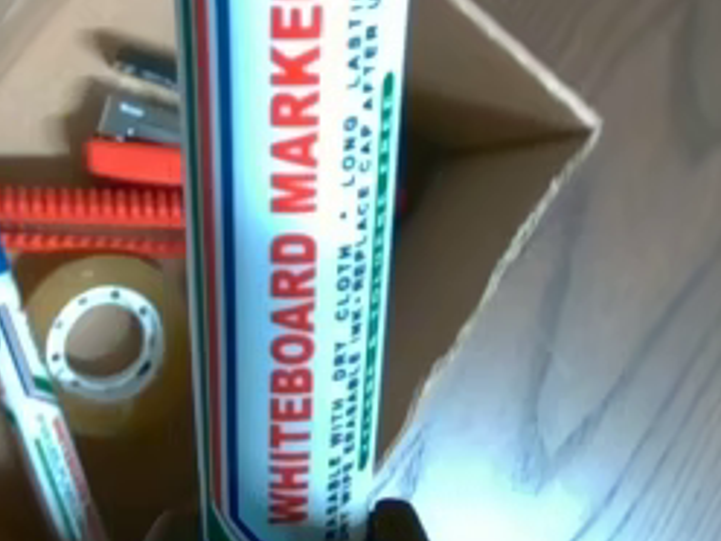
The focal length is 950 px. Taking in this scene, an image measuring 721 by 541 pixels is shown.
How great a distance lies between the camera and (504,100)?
0.257m

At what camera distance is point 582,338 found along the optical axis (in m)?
0.362

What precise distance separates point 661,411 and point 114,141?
0.756 ft

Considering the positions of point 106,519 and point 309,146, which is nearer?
point 309,146

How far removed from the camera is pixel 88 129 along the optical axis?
0.292m

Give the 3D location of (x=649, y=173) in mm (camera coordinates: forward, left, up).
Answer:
(369, -108, 37)

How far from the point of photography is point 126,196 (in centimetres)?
27.7

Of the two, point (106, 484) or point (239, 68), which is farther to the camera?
point (106, 484)

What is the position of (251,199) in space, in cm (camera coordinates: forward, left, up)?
(6.2, 0.7, 0.5)

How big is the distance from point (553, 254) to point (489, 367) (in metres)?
0.048

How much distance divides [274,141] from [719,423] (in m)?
0.363

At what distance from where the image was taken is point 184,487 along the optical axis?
309mm

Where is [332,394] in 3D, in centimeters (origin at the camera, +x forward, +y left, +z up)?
(7.0, 0.2, -0.9)

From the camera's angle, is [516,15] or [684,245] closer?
[516,15]

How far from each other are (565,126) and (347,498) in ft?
0.619

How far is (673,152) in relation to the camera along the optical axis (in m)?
0.372

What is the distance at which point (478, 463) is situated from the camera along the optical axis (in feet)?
1.145

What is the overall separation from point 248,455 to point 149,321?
0.226 m

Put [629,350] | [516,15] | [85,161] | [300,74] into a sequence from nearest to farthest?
[300,74]
[85,161]
[516,15]
[629,350]

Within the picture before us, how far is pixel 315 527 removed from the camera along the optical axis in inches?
2.99

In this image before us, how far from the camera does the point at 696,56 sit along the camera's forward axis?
1.225ft

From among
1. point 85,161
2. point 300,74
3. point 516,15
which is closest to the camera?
point 300,74

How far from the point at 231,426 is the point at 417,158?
25.4cm
